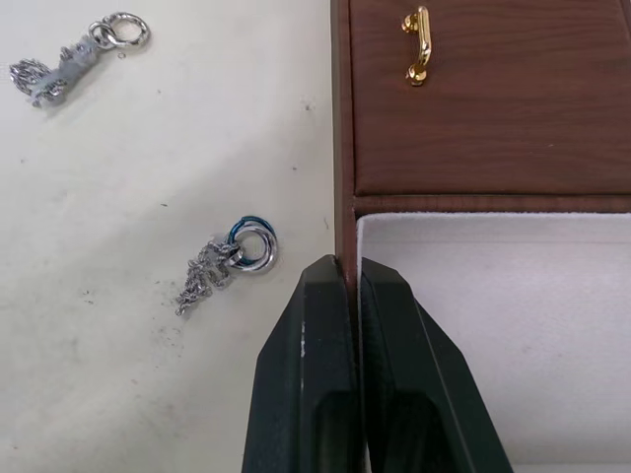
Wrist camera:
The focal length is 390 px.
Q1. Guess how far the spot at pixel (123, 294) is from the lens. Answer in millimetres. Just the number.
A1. 142

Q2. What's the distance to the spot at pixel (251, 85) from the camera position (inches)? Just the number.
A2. 6.5

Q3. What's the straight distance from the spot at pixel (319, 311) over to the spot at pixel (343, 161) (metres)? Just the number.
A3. 0.037

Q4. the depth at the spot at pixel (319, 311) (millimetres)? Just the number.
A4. 69

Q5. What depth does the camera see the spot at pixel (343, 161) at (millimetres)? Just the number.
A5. 89

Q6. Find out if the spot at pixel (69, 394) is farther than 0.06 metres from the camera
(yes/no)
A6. Yes

